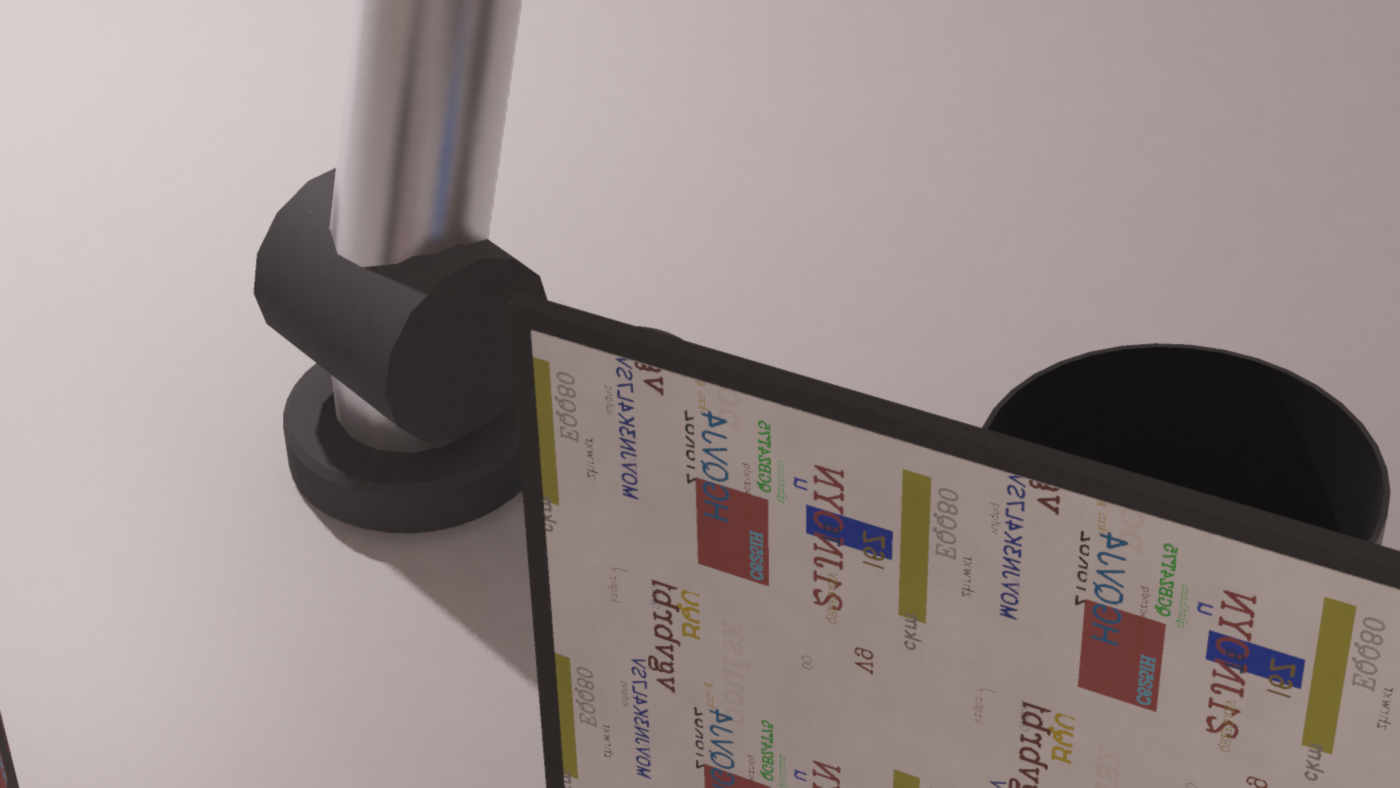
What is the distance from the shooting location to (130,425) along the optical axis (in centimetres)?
164.0

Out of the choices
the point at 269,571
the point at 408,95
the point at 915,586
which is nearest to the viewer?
the point at 915,586

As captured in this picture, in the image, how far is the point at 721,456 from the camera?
39.20 inches

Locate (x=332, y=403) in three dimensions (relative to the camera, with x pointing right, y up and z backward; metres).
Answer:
(-0.201, -0.005, -1.596)

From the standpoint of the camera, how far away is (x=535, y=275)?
1523 mm

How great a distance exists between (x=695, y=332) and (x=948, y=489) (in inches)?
29.37

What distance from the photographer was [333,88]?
1.90 metres

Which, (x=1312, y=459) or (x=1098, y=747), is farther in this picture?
(x=1312, y=459)

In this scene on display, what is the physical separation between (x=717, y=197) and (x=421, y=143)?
1.214 feet

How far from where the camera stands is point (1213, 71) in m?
1.89

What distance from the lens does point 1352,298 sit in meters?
1.71

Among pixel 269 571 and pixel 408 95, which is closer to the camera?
pixel 408 95

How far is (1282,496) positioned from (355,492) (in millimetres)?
485

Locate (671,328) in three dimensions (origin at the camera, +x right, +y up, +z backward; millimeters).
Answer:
(-17, 38, -1697)

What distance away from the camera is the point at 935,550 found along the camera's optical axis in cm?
97.5

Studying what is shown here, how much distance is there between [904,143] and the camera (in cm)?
183.7

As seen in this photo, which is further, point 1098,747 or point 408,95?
point 408,95

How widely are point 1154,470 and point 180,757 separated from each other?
0.52 m

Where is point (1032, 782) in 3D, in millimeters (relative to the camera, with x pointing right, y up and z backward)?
(116, -136, -1021)

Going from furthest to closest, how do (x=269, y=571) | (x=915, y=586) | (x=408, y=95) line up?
1. (x=269, y=571)
2. (x=408, y=95)
3. (x=915, y=586)

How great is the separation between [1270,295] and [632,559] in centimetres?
76.1

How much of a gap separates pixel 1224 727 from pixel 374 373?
63.8cm

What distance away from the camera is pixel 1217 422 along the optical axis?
59.56 inches
